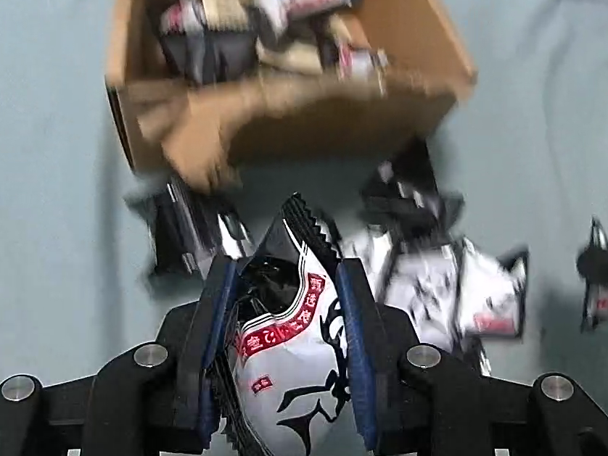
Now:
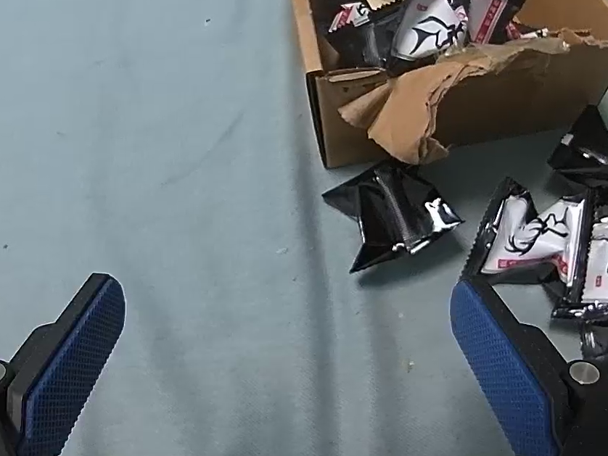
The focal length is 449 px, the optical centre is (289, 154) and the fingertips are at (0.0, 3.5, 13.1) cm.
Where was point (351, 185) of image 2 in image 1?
[149, 196]
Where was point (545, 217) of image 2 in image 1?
[344, 245]
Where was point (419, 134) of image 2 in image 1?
[209, 161]
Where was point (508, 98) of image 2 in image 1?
[325, 125]
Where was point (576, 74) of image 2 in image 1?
[401, 109]
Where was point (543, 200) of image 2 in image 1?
[349, 227]
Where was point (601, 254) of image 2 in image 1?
[401, 292]
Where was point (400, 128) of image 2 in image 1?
[191, 153]
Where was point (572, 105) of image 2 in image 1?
[399, 135]
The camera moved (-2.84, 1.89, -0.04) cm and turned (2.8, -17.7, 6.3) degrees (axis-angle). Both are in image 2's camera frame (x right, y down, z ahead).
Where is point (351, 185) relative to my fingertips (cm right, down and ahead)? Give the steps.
Match in image 1: (149, 196)
Lens distortion: too large to triangulate
Estimated depth ≈ 21.7 cm
Right of the camera = (x − centre x) × depth / focal length = (351 − 289) × 21.7 / 449 = 3.0 cm
Down from the camera = (y − centre y) × depth / focal length = (185 − 154) × 21.7 / 449 = 1.5 cm
Offset = (right, down, depth) − fingertips = (3.0, 1.5, 21.7) − (0.0, 3.5, 13.1) = (3.0, -2.0, 8.6) cm
Is that point where the fingertips would close? no
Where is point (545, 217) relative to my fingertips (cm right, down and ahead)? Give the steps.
Match in image 1: (344, 245)
Lens distortion: too large to triangulate
Estimated depth ≈ 18.6 cm
Right of the camera ≈ 12.1 cm
Down from the camera ≈ 3.0 cm
Offset = (right, down, depth) − fingertips = (12.1, 3.0, 18.6) − (0.0, 3.5, 13.1) = (12.1, -0.5, 5.5) cm
Is that point where the fingertips would close? no
